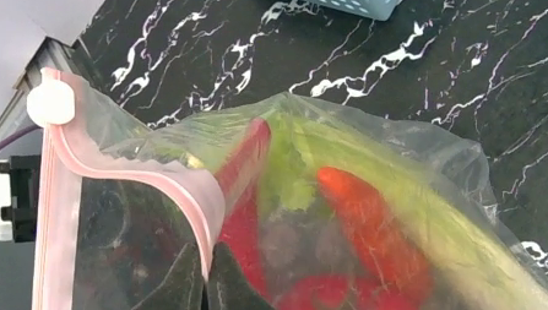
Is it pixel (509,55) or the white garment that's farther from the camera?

There isn't a white garment in this view.

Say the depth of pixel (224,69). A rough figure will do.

0.57 meters.

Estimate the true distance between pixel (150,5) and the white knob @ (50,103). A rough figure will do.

0.51 meters.

